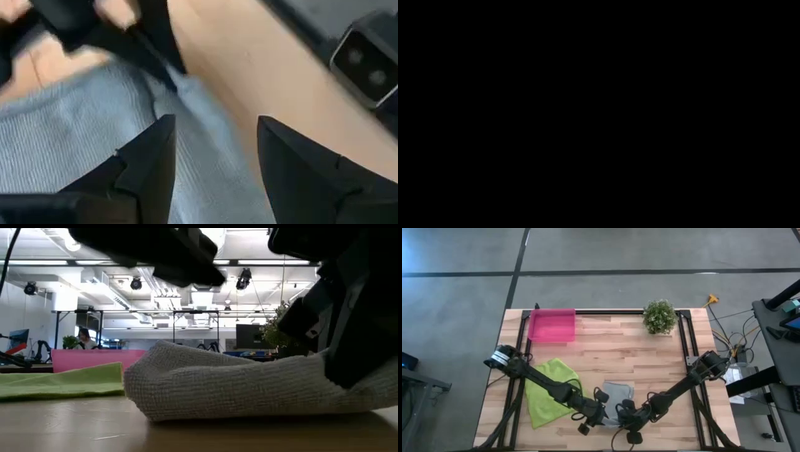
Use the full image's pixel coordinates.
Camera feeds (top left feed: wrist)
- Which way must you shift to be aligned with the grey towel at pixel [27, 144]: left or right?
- Left
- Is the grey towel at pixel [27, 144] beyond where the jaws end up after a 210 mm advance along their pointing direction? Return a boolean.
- False
